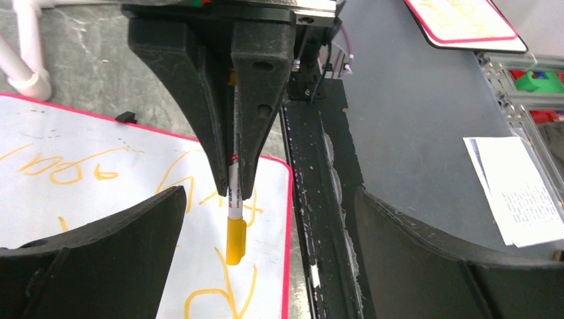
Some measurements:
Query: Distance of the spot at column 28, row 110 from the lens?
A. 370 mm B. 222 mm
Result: A
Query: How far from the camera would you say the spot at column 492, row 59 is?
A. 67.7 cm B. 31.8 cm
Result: A
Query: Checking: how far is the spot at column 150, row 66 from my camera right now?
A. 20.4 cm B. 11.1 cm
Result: B
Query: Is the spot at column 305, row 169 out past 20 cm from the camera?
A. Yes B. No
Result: A
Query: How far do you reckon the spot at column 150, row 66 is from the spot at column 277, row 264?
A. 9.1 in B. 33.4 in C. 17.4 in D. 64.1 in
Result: A
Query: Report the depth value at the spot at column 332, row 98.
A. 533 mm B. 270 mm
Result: A
